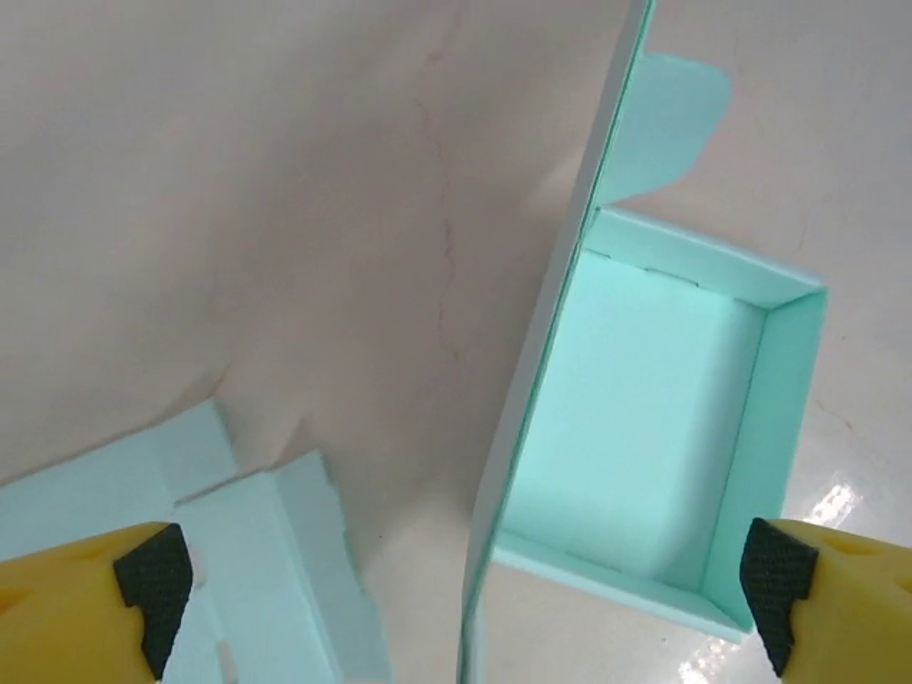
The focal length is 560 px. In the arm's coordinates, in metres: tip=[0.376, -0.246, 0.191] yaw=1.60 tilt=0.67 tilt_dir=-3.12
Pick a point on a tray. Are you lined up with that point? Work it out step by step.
Tray: at (649, 428)
Going straight down, the gripper lands at: (465, 498)
Offset right in the picture ≈ 0.087 m
Offset up in the picture ≈ 0.030 m
Picture right, in the arm's axes = (cos(yaw), sin(yaw)) = (cos(1.60), sin(1.60)) = (-0.029, 1.000)
Picture up, in the arm's axes = (-sin(yaw), cos(yaw)) = (-1.000, -0.029)
Move = offset right × picture right + offset up × picture up = 0.087 × (-0.029, 1.000) + 0.030 × (-1.000, -0.029) = (-0.033, 0.086) m
Goal = tip + move = (0.376, -0.246) + (-0.033, 0.086) = (0.343, -0.160) m
Length of the move = √((-0.033)² + 0.086²) = 0.092 m
Lined up (within 0.02 m)? 0.092 ≥ 0.02, so no
